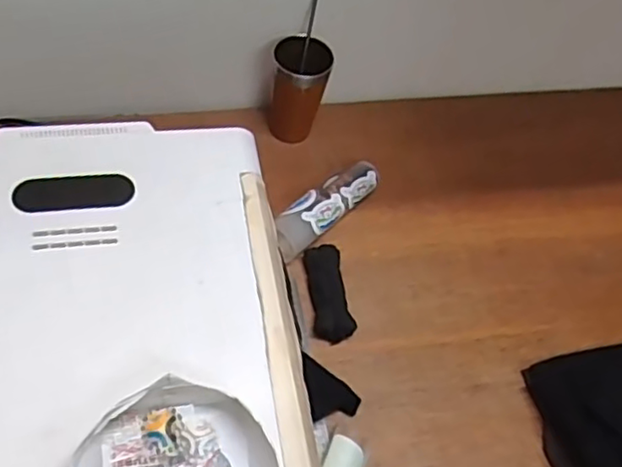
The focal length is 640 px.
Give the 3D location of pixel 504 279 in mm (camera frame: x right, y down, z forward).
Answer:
(266, 64, 898)

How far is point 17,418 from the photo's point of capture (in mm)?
533

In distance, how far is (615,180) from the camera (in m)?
1.054

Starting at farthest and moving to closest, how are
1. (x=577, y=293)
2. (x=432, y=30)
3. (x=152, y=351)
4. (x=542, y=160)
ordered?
(x=432, y=30), (x=542, y=160), (x=577, y=293), (x=152, y=351)

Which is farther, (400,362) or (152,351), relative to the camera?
(400,362)

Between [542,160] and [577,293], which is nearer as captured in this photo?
[577,293]

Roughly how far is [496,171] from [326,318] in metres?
0.396

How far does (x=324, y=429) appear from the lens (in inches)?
29.06

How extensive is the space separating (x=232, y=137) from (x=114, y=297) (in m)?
0.234

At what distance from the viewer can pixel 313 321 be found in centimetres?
81.7

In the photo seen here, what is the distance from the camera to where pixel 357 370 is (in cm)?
79.0

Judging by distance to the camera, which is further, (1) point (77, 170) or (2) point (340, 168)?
(2) point (340, 168)

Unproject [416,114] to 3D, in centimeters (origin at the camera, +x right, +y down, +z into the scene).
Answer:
(16.5, -18.7, 101.6)

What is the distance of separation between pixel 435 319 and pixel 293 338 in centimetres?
27.7

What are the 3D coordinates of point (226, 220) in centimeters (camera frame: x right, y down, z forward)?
(-8.9, -1.4, 66.4)

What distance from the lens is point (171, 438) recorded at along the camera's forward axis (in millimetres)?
533

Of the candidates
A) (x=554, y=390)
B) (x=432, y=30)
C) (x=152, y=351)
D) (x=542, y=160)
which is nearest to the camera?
(x=152, y=351)

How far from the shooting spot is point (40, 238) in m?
0.624

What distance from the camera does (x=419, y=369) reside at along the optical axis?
80.8 cm

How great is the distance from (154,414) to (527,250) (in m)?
0.599

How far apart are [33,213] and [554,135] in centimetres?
80.7

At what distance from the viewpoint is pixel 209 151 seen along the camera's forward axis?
704 mm

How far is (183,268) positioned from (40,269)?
0.139m
